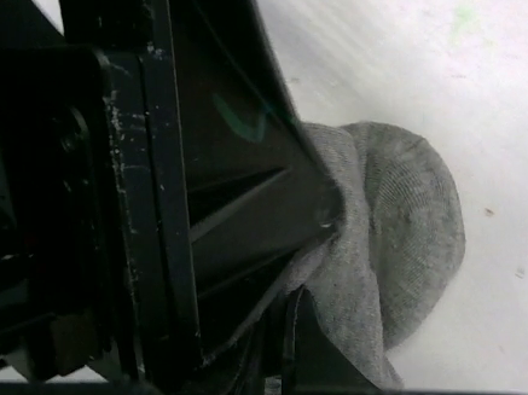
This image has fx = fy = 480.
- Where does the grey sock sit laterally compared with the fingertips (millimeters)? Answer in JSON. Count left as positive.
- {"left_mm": -29}
